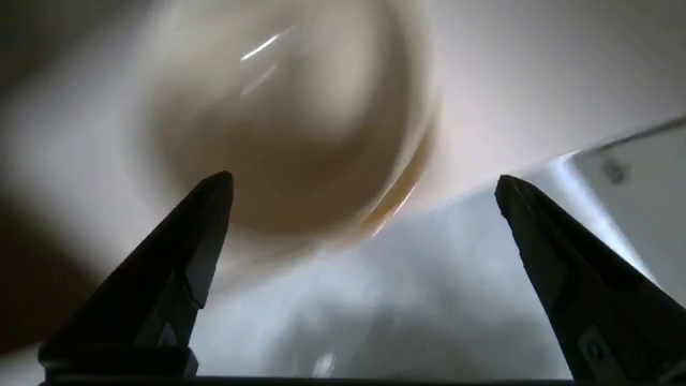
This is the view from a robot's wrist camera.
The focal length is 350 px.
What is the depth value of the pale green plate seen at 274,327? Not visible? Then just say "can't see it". can't see it
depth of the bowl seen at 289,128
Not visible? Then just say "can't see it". About 10.4 inches.
